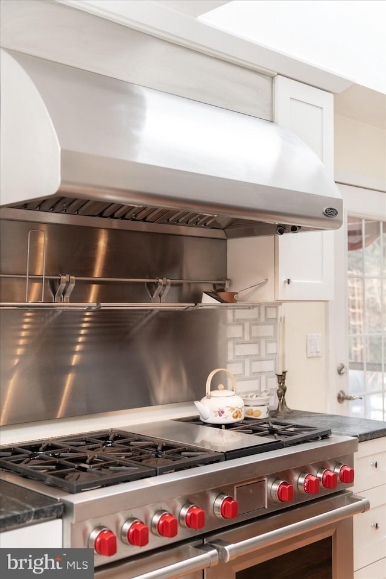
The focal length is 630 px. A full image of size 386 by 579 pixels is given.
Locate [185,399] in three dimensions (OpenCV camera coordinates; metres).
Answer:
(-0.03, 0.46, 2.66)

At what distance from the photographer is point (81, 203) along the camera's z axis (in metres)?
2.16

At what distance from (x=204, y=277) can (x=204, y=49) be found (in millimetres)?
933

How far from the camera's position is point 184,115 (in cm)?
205

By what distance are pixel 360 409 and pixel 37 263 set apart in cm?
223

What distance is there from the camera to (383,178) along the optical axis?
150 inches

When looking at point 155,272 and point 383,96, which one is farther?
point 383,96

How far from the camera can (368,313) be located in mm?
3691

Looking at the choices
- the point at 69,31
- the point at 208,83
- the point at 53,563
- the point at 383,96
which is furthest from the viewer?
the point at 383,96

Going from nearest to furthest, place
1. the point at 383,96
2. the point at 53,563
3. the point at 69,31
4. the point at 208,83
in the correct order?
1. the point at 53,563
2. the point at 69,31
3. the point at 208,83
4. the point at 383,96

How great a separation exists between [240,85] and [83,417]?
144 cm

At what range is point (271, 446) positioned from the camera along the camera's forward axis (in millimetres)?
2139

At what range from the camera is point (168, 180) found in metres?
1.81

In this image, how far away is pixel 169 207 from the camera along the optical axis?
1854 mm

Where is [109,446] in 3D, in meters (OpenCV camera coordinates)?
(-0.28, 0.53, 2.12)

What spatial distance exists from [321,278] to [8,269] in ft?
4.40

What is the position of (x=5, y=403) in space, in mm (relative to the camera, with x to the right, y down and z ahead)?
(-624, 377, 2088)

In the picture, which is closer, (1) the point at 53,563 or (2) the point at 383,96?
(1) the point at 53,563

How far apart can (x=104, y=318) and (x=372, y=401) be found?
78.8 inches

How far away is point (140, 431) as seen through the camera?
233 cm

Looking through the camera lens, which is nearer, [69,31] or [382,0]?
[69,31]

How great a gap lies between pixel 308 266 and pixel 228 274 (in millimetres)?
358

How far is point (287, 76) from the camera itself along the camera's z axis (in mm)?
2646
